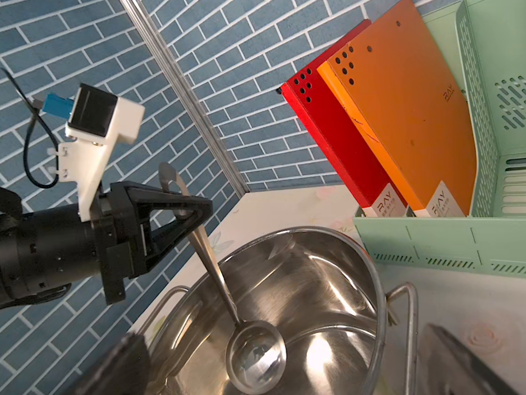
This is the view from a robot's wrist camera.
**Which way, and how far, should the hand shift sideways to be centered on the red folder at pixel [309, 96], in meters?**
From here, 0.042 m right.

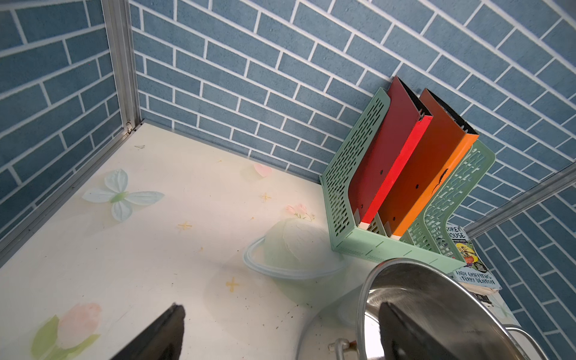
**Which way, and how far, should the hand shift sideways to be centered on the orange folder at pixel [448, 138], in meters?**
From here, 0.271 m right.

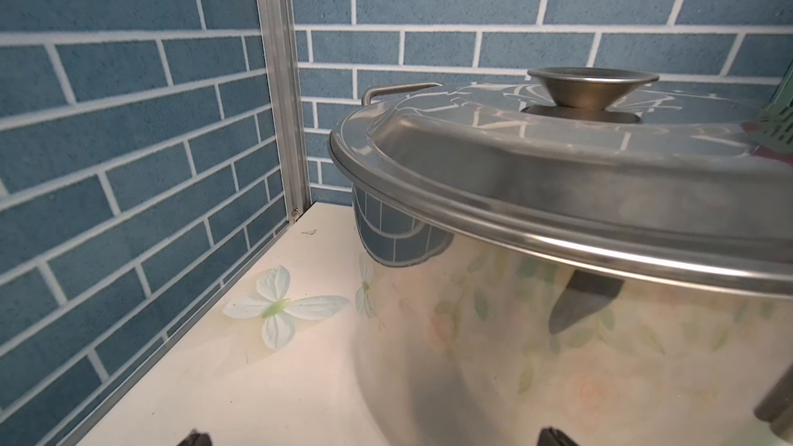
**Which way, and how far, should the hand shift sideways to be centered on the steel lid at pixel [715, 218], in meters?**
From here, 0.096 m right.

